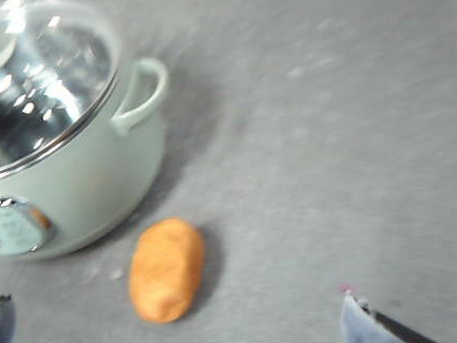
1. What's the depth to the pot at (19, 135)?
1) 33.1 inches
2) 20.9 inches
2
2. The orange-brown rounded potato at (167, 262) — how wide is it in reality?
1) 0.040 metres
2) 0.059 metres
2
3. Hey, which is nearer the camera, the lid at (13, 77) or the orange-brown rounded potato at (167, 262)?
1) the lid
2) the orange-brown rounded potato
2
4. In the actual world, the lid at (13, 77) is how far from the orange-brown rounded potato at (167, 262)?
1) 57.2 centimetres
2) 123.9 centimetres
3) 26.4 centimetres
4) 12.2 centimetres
3
